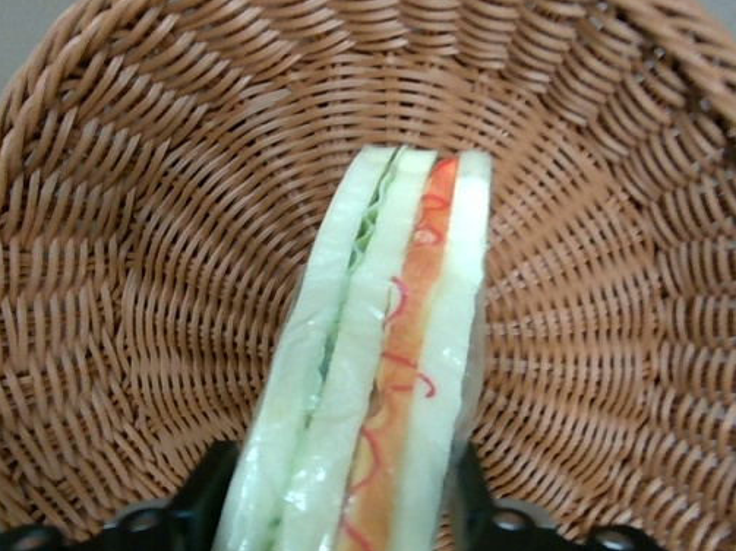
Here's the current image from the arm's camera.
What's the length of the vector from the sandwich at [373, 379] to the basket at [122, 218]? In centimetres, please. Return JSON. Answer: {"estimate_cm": 13.8}
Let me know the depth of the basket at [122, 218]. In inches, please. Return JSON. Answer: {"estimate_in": 9.0}
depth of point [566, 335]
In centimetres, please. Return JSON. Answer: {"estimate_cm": 21.5}
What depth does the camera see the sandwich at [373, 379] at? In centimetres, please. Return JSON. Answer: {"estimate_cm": 14.5}
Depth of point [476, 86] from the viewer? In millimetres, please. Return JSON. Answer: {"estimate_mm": 207}
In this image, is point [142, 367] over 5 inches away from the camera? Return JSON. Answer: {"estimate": true}
